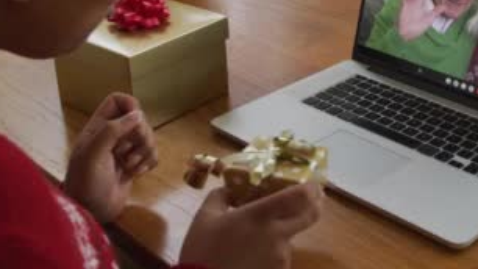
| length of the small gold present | 0.14 metres |
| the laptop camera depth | 1.56 metres |
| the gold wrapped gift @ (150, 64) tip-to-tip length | 0.20 metres |
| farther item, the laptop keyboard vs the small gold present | The laptop keyboard |
